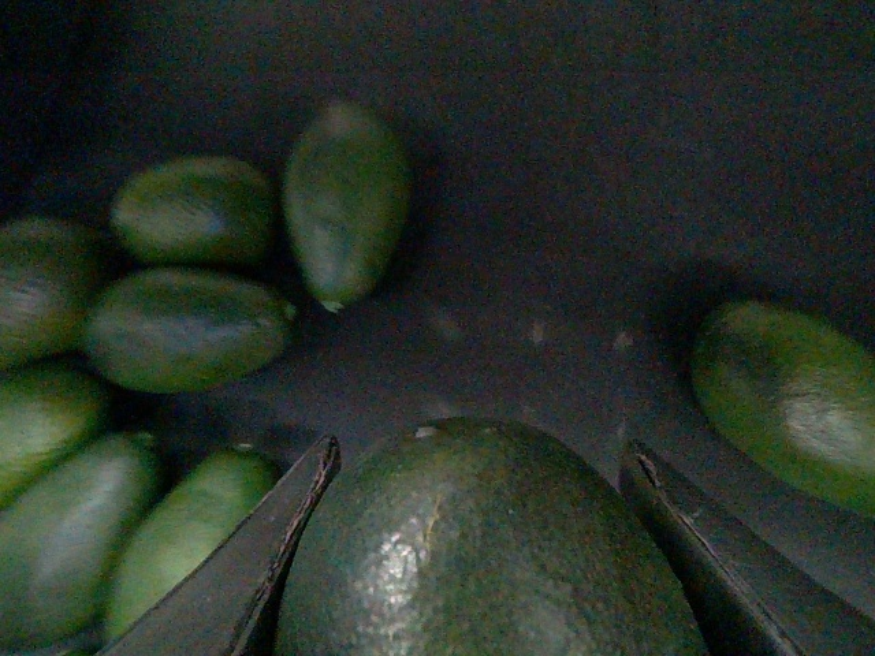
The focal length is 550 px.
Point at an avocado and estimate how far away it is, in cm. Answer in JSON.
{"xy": [469, 536], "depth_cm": 6.2}
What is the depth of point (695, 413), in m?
0.24
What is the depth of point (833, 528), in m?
0.22
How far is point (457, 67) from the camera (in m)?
0.30
